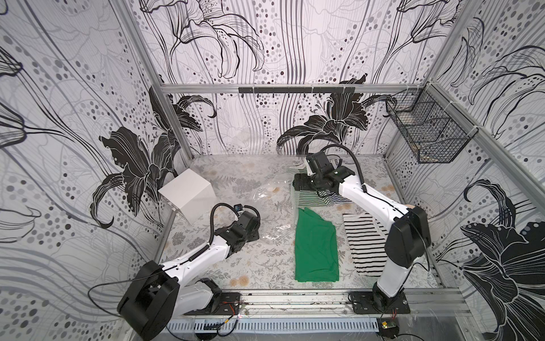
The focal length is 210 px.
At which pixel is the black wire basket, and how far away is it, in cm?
(432, 123), 91.8 cm
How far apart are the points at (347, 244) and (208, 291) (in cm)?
57.7
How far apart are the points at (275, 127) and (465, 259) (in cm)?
96.8
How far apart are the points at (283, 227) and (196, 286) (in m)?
0.426
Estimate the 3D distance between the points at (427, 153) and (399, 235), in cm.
68.5
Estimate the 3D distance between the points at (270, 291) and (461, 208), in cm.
77.8
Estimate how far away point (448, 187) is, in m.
0.840
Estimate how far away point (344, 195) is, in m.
0.614
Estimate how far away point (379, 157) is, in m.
1.233
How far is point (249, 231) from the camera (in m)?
0.690
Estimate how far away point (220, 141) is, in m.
1.195
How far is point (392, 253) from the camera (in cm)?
50.8
